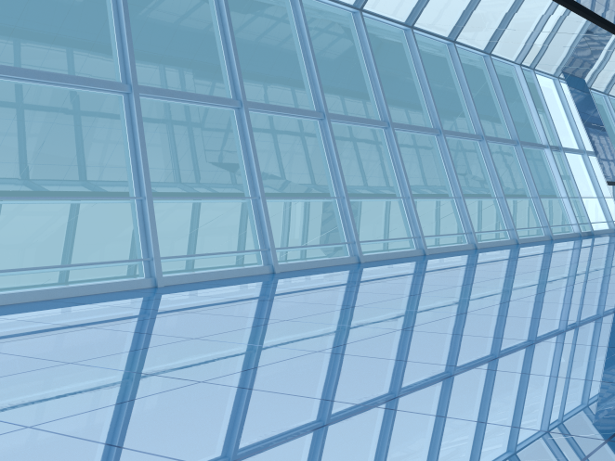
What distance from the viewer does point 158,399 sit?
13.4 ft

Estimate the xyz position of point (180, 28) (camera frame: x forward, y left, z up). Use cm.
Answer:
(5114, 847, 1271)

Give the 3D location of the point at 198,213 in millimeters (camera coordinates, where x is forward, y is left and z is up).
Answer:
(49542, 6424, 1090)

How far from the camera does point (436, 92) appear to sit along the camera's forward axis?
4000 cm

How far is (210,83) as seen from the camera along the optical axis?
49536mm

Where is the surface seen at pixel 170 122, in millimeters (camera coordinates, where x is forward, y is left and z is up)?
(51041, 8676, 6569)

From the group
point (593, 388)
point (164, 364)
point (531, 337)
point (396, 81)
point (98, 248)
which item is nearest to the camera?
point (593, 388)

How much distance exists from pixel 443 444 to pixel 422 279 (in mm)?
6526

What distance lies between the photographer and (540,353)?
4.94m

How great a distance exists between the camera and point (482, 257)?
1337 cm

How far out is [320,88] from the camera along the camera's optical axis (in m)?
13.0

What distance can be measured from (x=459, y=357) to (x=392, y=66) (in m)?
38.1

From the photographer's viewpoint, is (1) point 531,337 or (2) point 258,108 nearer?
(1) point 531,337

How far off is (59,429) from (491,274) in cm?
737

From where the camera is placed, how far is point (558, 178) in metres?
20.9

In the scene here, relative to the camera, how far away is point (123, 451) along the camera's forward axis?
3299mm

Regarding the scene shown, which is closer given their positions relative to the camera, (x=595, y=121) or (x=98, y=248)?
(x=595, y=121)

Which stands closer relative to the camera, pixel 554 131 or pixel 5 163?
pixel 554 131

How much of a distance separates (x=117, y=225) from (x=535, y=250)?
41.3m

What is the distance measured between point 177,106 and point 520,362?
4777 centimetres

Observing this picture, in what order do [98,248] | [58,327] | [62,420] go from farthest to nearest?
[98,248] > [58,327] > [62,420]

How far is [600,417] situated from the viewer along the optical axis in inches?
139

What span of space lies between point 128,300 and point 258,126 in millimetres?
39074
